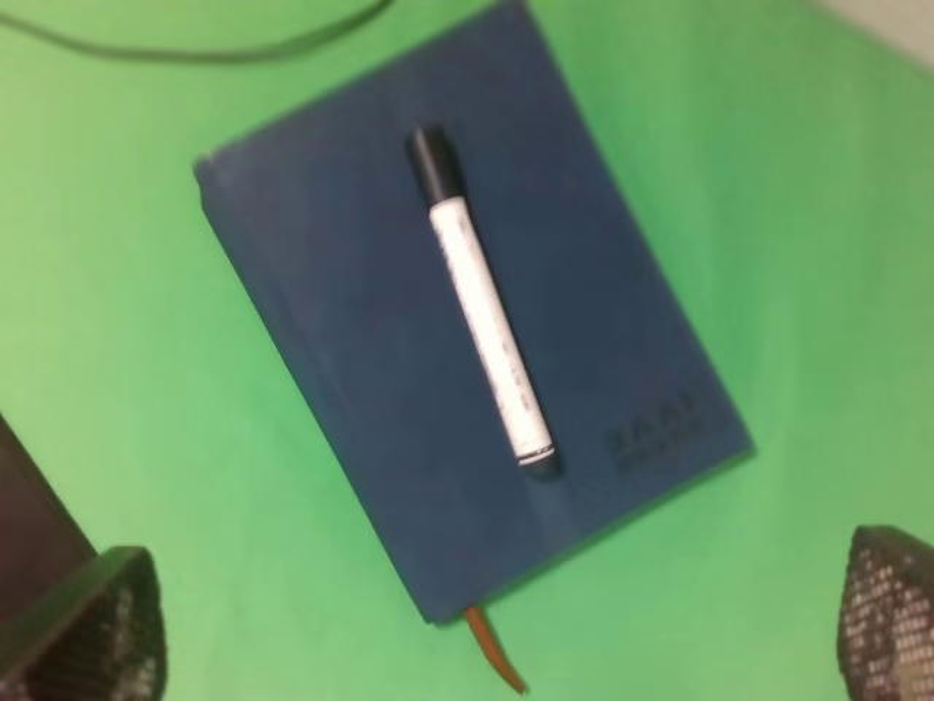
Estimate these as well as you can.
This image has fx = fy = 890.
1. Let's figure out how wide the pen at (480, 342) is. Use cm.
Somewhere near 1.7 cm.
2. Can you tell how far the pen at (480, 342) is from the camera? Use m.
Close to 0.369 m.
